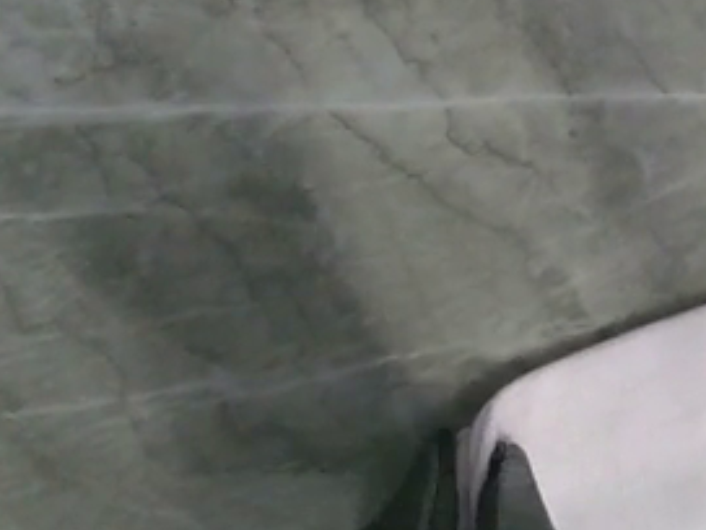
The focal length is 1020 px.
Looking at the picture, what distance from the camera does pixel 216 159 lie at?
0.127 meters

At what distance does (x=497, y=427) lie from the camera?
0.482 feet

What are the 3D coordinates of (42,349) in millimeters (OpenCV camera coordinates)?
(-37, 11, 132)

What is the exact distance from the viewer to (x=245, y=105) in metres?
0.125

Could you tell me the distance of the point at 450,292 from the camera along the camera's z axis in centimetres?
14.0

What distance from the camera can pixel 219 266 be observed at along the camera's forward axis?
0.434 ft

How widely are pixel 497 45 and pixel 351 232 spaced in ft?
0.098

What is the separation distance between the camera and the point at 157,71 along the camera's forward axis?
0.122 meters

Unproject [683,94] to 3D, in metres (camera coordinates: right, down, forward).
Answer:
(0.045, -0.023, 0.136)

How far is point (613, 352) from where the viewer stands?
0.149 metres

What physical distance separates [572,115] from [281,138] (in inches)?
1.50

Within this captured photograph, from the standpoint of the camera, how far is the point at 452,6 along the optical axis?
125 mm

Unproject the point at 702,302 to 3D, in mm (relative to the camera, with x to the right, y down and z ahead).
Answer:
(54, 6, 151)

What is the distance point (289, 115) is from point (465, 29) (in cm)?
2.4

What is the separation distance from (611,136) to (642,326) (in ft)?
0.101

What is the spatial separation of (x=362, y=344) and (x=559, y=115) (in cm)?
4.1

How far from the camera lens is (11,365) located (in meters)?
0.131
